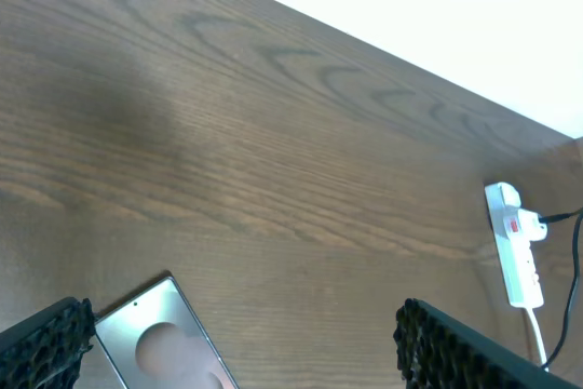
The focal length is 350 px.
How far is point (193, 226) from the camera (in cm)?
35.3
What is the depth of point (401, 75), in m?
0.602
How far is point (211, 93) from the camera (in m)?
0.409
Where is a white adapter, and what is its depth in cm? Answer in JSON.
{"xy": [517, 227], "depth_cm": 54.3}
